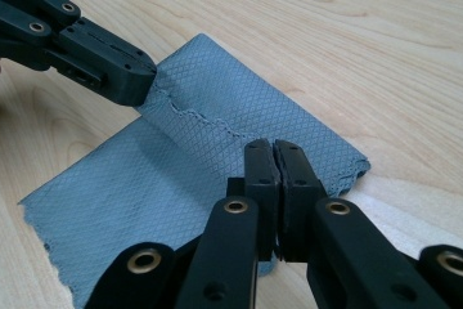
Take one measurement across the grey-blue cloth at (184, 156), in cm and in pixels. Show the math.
Physical span ≈ 15.0 cm
Edges: (36, 231), (294, 102)
Apparent span = sqrt((294 - 36)^2 + (231 - 102)^2) = 288 px
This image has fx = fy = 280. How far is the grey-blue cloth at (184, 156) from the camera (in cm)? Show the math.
Distance = focal length * physical span / apparent span = 280 * 15.0 / 288 = 14.6 cm
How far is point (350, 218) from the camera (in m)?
0.066
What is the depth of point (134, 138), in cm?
16.8
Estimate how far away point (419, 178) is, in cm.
14.0
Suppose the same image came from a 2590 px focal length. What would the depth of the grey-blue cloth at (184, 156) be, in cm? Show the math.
Distance = focal length * physical span / apparent span = 2590 * 15.0 / 288 = 134.9 cm
